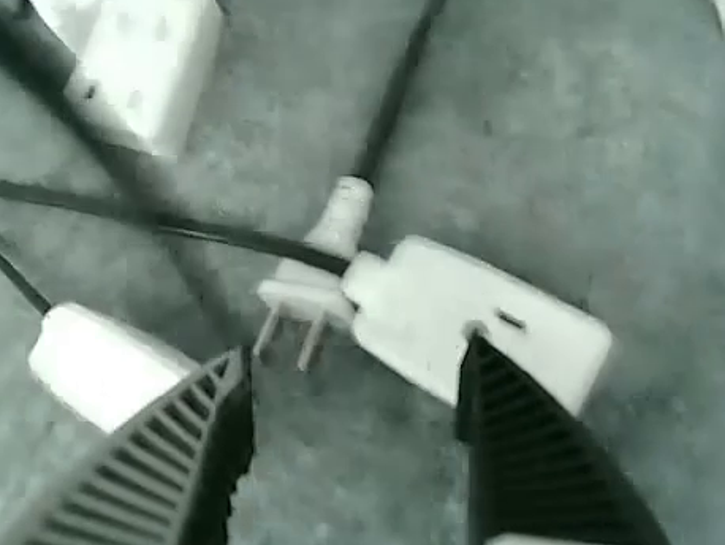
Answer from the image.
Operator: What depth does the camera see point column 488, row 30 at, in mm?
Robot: about 196mm
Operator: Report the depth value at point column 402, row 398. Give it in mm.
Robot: about 174mm
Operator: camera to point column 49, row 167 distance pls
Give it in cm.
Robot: about 21.5cm
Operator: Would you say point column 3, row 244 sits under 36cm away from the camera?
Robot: yes
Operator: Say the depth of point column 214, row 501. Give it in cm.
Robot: about 9.9cm
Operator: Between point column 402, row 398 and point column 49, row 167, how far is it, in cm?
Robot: about 13.0cm
